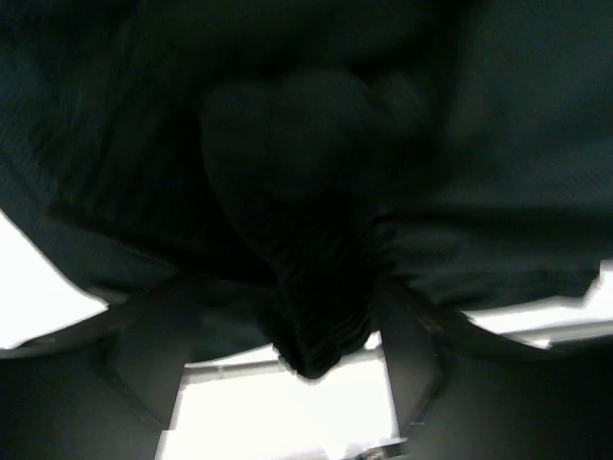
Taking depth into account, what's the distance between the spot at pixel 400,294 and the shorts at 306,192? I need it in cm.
approx. 4cm
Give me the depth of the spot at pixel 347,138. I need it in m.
approx. 0.12m
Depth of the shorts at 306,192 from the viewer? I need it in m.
approx. 0.12m
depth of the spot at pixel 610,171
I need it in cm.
approx. 13cm
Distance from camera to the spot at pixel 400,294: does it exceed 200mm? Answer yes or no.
no
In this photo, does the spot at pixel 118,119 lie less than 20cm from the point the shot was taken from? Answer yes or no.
yes
